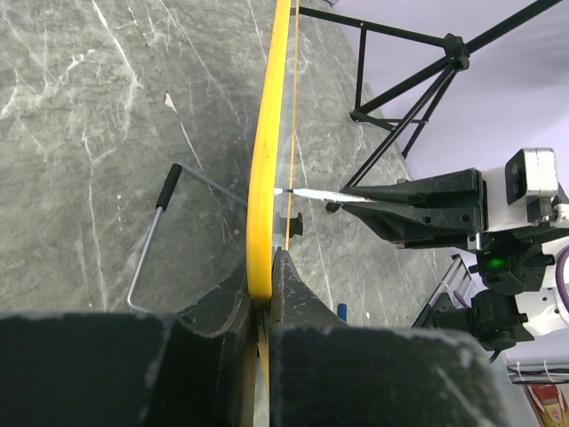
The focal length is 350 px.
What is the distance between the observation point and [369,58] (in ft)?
2.855

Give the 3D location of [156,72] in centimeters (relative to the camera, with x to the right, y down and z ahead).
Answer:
(-14.1, -15.9, 38.4)

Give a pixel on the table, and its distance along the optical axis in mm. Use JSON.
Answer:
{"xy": [80, 133], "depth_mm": 300}

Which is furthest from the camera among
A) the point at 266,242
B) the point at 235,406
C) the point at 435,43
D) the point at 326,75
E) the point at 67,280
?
the point at 326,75

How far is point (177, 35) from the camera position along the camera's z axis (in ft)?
1.412

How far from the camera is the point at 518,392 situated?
0.820 meters

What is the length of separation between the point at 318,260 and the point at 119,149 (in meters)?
0.277

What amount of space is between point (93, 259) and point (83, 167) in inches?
3.13

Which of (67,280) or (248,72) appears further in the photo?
(248,72)

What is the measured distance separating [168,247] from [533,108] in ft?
2.509

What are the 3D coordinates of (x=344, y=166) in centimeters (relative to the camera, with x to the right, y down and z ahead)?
(10.8, -8.6, 61.3)

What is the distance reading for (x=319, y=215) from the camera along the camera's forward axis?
1.668 ft

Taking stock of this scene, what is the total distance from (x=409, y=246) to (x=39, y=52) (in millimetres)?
398

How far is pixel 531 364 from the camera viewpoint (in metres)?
0.795

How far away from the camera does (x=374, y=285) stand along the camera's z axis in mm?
545

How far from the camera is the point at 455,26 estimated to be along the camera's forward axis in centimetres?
74.6

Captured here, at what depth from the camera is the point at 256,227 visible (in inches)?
3.79

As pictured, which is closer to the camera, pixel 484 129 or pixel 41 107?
pixel 41 107
